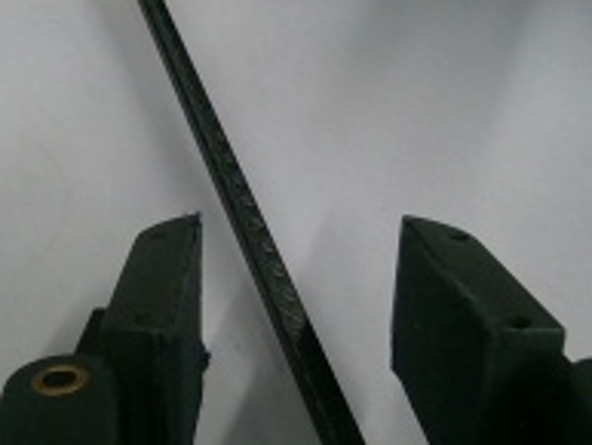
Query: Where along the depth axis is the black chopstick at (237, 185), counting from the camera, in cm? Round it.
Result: About 13 cm.
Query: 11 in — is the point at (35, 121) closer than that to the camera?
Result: yes
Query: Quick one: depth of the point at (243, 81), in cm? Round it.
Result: It's roughly 16 cm from the lens.
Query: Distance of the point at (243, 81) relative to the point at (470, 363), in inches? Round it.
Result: That's roughly 4 in.
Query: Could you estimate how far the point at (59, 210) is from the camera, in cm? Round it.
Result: It's 13 cm away.
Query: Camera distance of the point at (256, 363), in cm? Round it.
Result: 12 cm, roughly.
